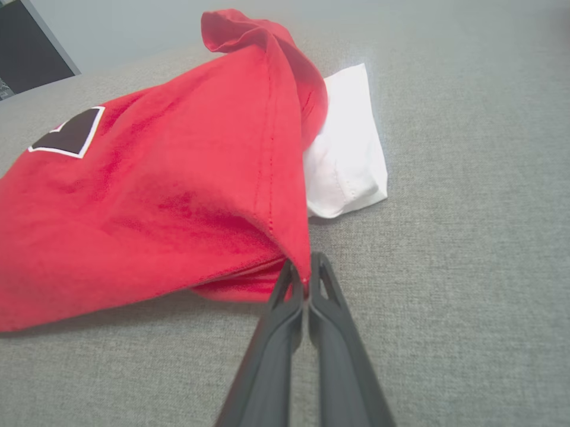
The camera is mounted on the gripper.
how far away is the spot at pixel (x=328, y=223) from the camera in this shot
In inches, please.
Somewhere near 5.7 in.
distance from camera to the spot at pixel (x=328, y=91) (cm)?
Maybe 20.3 cm.
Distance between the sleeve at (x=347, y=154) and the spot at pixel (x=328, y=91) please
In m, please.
approx 0.072 m
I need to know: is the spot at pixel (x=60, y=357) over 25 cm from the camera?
no
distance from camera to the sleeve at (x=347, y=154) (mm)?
It's roughly 153 mm from the lens.
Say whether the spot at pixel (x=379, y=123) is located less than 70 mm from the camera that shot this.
no
